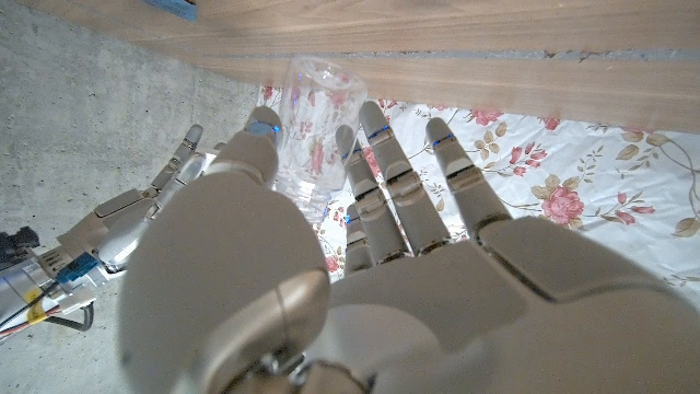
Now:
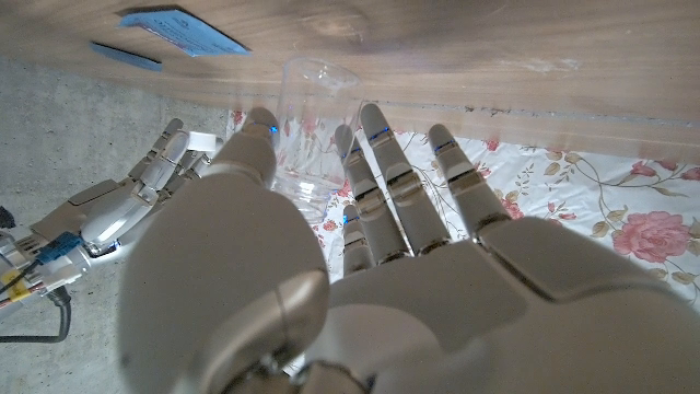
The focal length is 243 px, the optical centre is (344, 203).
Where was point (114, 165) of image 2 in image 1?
[149, 133]
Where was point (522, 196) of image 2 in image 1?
[584, 183]
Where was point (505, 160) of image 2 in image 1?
[567, 141]
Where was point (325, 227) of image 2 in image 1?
hidden
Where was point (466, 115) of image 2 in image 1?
[539, 68]
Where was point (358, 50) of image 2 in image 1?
out of view
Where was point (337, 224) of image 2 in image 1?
hidden
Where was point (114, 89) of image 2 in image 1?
[152, 56]
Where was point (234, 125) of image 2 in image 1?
[264, 100]
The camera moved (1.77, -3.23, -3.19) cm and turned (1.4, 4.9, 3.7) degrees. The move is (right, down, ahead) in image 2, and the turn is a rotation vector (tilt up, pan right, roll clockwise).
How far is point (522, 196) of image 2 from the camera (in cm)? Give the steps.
In image 1: (584, 183)
Lens distortion: small
Without the rotation = (584, 183) rotated by (-1.4, -4.9, -3.7) degrees = (544, 177)
Shift in x = 544 − 522 = 22 px
Pixels from centre = 544 − 344 = 200 px
Depth = (focal length × move right − pixels from centre × move ahead) / shift = (243 × 1.77 − 200 × (-3.19)) / 22 = (430.11 − (-638)) / 22 = 1068.11 / 22 = 48.6 cm
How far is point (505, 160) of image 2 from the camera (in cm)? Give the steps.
In image 1: (567, 141)
Lens distortion: small
Without the rotation = (567, 141) rotated by (-1.4, -4.9, -3.7) degrees = (526, 139)
Shift in x = 526 − 505 = 21 px
Pixels from centre = 526 − 344 = 182 px
Depth = (focal length × move right − pixels from centre × move ahead) / shift = (243 × 1.77 − 182 × (-3.19)) / 21 = (430.11 − (-580.58)) / 21 = 1010.69 / 21 = 48.1 cm
